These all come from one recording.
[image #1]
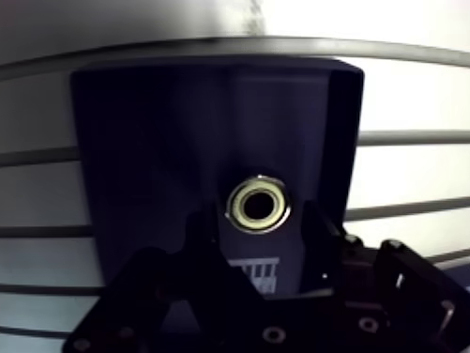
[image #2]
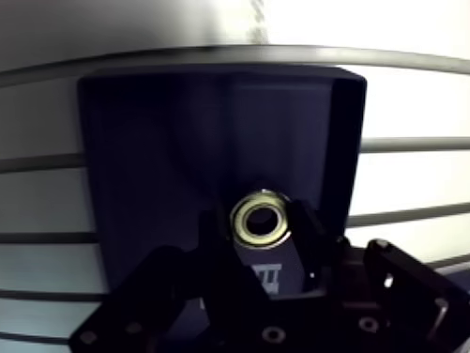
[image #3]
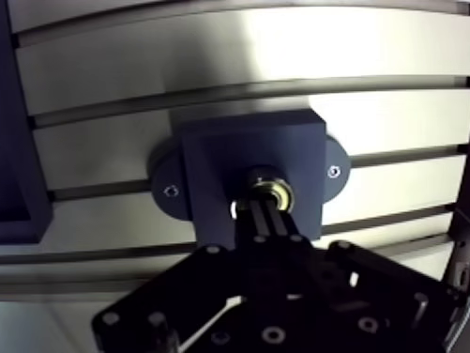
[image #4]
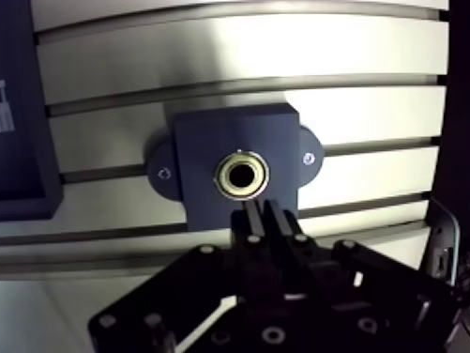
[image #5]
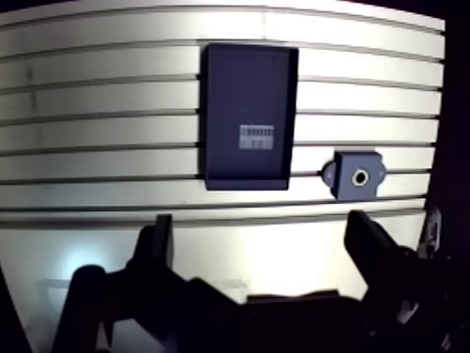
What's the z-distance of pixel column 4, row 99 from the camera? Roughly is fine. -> 46 cm
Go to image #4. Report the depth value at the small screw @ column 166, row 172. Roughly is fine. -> 23 cm
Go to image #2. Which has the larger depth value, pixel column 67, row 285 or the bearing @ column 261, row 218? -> pixel column 67, row 285
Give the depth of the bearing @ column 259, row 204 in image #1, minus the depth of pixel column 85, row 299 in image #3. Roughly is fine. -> -5 cm
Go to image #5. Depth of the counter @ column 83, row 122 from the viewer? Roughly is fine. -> 49 cm
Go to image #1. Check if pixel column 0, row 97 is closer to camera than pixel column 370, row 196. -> yes
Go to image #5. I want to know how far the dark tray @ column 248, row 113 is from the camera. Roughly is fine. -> 51 cm
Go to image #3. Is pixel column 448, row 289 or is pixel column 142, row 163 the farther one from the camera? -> pixel column 142, row 163
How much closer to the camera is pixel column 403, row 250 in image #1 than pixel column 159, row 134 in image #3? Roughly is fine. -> 7 cm
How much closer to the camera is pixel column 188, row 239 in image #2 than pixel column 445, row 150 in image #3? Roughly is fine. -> 3 cm
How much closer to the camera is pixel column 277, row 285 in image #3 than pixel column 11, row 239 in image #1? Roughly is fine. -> 9 cm
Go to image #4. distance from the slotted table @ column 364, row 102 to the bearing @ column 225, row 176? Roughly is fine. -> 11 cm
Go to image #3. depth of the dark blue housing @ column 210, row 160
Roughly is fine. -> 18 cm
